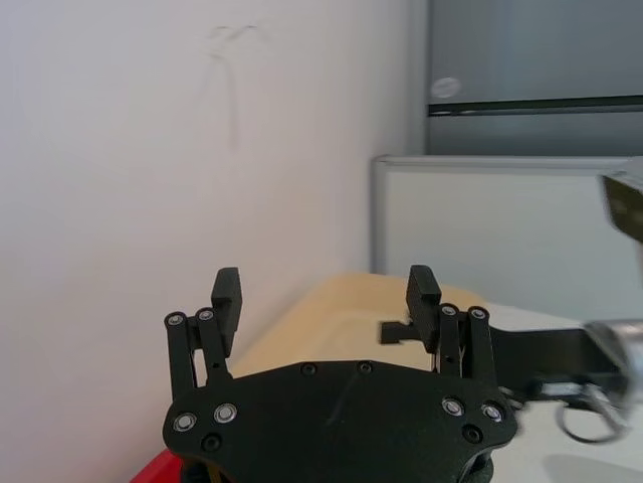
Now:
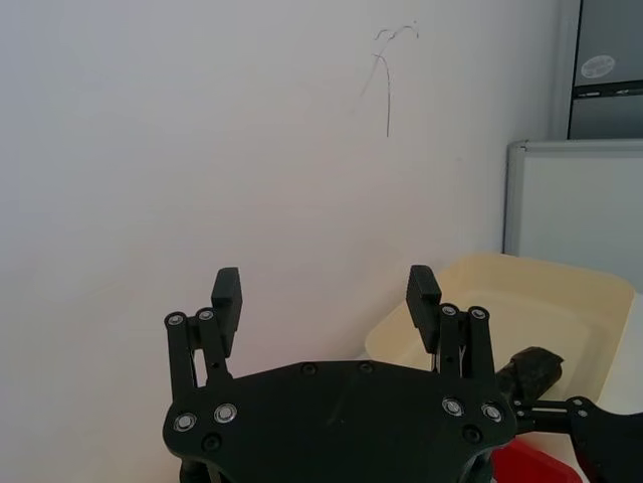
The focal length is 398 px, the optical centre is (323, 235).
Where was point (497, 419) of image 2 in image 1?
on the gripper
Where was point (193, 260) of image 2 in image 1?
out of view
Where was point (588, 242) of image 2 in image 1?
[447, 255]
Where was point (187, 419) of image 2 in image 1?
on the gripper
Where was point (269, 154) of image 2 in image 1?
out of view
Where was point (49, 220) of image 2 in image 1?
out of view
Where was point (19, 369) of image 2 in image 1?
out of view
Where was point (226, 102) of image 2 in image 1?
out of view
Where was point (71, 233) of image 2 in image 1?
out of view
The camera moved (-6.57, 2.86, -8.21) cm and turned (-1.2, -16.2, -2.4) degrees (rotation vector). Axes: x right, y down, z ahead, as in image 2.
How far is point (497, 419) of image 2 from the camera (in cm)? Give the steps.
In image 1: it moves with the camera, so can't triangulate
Depth: about 10.8 cm
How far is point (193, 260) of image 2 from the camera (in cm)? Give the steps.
In image 1: out of view, so can't triangulate
Depth: about 37.9 cm
